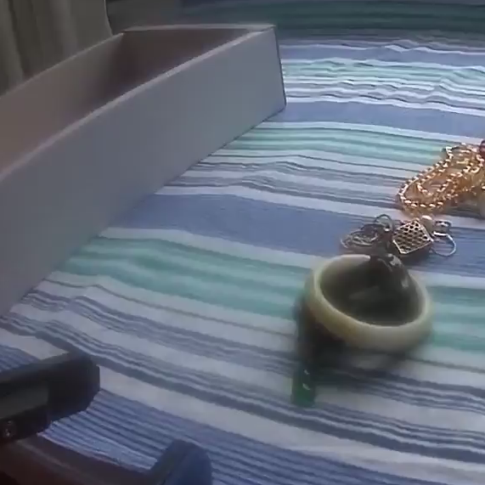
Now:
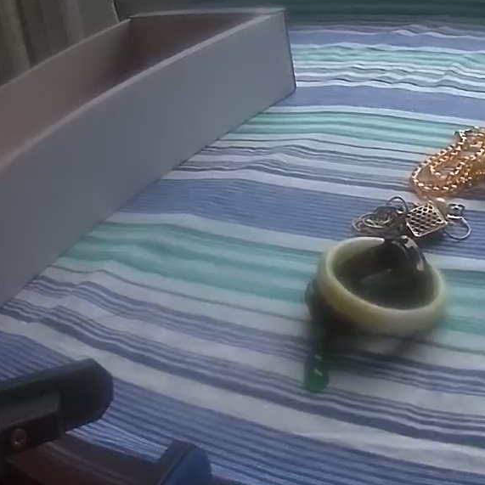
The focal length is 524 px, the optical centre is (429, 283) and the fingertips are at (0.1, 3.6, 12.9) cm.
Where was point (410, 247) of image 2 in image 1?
[396, 264]
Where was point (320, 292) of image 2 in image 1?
[308, 308]
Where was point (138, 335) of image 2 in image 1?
[131, 349]
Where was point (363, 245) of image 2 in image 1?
[350, 263]
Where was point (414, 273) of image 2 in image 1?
[400, 290]
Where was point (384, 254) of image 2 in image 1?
[371, 271]
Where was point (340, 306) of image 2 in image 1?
[327, 322]
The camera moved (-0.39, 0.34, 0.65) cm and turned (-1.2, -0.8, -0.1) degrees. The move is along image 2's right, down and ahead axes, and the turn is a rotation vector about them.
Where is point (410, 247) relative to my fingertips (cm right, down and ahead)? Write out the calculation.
Same point in image 1: (396, 264)
Lens distortion: small
Corrected for the turn = (396, 264) rotated by (1.2, 0.8, 0.1) degrees = (403, 253)
Parallax in x = 403 - 410 = -7 px, too small to triangulate
Depth by eye ~ 31.3 cm
Right of the camera = (x - centre x) * depth / focal length = (410 - 429) * 31.3 / 524 = -1.1 cm
Down from the camera = (y - centre y) * depth / focal length = (247 - 283) * 31.3 / 524 = -2.2 cm
From the fingertips = (right, down, depth) - fingertips = (-1.1, -2.2, 31.3) - (0.1, 3.6, 12.9) = (-1.2, -5.8, 18.4) cm
Between the fingers? no
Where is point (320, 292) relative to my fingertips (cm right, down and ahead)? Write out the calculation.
Same point in image 1: (308, 308)
Lens distortion: small
Corrected for the turn = (308, 308) rotated by (1.2, 0.8, 0.1) degrees = (316, 297)
Parallax in y = 297 - 292 = 5 px, too small to triangulate
Depth by eye ~ 28.8 cm
Right of the camera = (x - centre x) * depth / focal length = (320 - 429) * 28.8 / 524 = -6.0 cm
Down from the camera = (y - centre y) * depth / focal length = (292 - 283) * 28.8 / 524 = 0.5 cm
From the fingertips = (right, down, depth) - fingertips = (-6.0, 0.5, 28.8) - (0.1, 3.6, 12.9) = (-6.1, -3.1, 15.9) cm
Between the fingers? no
